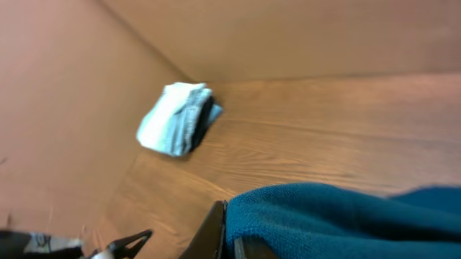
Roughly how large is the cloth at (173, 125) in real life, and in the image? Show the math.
True size ≈ 27.4 cm
Endpoints: (157, 151), (203, 83)
Size in pixels = √((203 − 157)² + (151 − 83)²) = 82 px
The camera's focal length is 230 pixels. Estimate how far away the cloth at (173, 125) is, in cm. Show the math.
Distance from the camera = focal length × true size / size in pixels = 230 × 27.4 / 82 = 76.9 cm
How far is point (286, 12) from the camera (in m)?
0.51
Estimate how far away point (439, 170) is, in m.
0.38
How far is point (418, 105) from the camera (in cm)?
45.6
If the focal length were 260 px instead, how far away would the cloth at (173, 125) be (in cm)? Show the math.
Distance from the camera = focal length × true size / size in pixels = 260 × 27.4 / 82 = 86.9 cm
